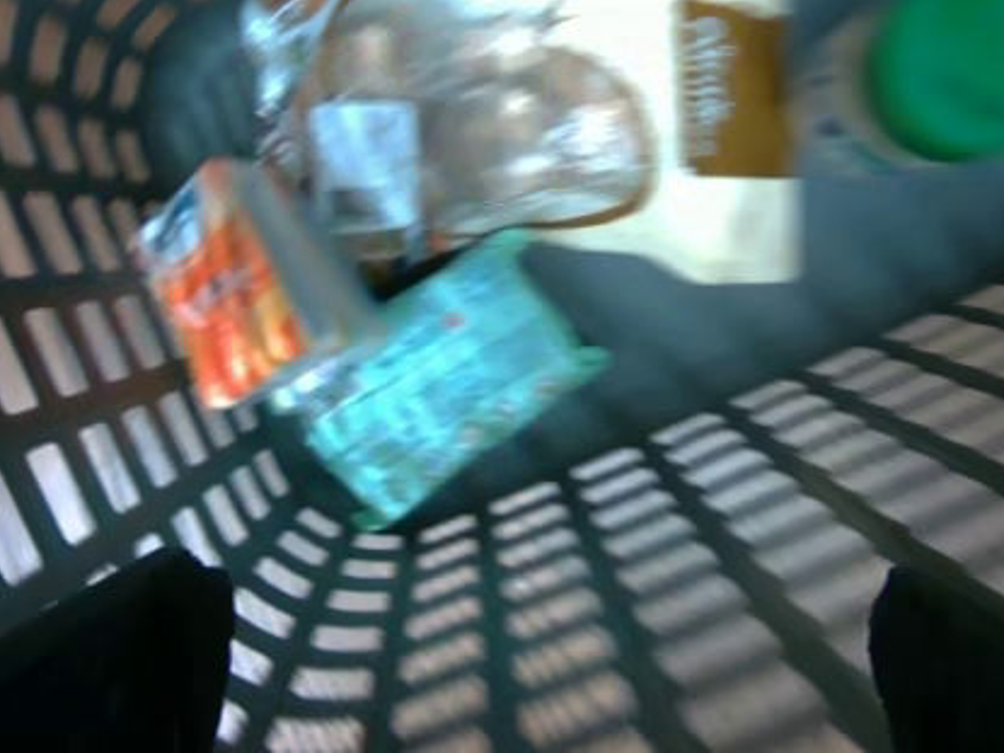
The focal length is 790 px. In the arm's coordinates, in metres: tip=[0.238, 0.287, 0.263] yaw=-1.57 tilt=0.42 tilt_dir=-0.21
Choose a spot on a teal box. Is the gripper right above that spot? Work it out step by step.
Teal box: at (448, 376)
Going straight down, the gripper lands at: (491, 376)
Error right in the image ≈ -0.017 m
Error up in the image ≈ 0.000 m
Image right, in the arm's axes = (cos(yaw), sin(yaw)) = (cos(-1.57), sin(-1.57)) = (0.001, -1.000)
Image up, in the arm's axes = (-sin(yaw), cos(yaw)) = (1.000, 0.001)
Move = error right × image right + error up × image up = -0.017 × (0.001, -1.000) + 0.000 × (1.000, 0.001) = (0.000, 0.017) m
Goal = tip + move = (0.238, 0.287) + (0.000, 0.017) = (0.238, 0.304) m
Length of the move = √(0.000² + 0.017²) = 0.017 m
Lined up (within 0.02 m)? 0.017 < 0.02, so yes
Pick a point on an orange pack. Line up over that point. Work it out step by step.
Orange pack: at (231, 296)
Going straight down, the gripper lands at: (491, 376)
Error right in the image ≈ -0.088 m
Error up in the image ≈ 0.033 m
Image right, in the arm's axes = (cos(yaw), sin(yaw)) = (cos(-1.57), sin(-1.57)) = (0.001, -1.000)
Image up, in the arm's axes = (-sin(yaw), cos(yaw)) = (1.000, 0.001)
Move = error right × image right + error up × image up = -0.088 × (0.001, -1.000) + 0.033 × (1.000, 0.001) = (0.033, 0.088) m
Goal = tip + move = (0.238, 0.287) + (0.033, 0.088) = (0.271, 0.375) m
Length of the move = √(0.033² + 0.088²) = 0.094 m
Lined up to begin with (within 0.02 m)? 0.094 ≥ 0.02, so no
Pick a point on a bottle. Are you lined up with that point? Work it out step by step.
Bottle: at (942, 61)
Going straight down, the gripper lands at: (491, 376)
Error right in the image ≈ 0.151 m
Error up in the image ≈ 0.115 m
Image right, in the arm's axes = (cos(yaw), sin(yaw)) = (cos(-1.57), sin(-1.57)) = (0.001, -1.000)
Image up, in the arm's axes = (-sin(yaw), cos(yaw)) = (1.000, 0.001)
Move = error right × image right + error up × image up = 0.151 × (0.001, -1.000) + 0.115 × (1.000, 0.001) = (0.115, -0.151) m
Goal = tip + move = (0.238, 0.287) + (0.115, -0.151) = (0.353, 0.136) m
Length of the move = √(0.115² + (-0.151)²) = 0.190 m
Lined up (within 0.02 m)? 0.190 ≥ 0.02, so no
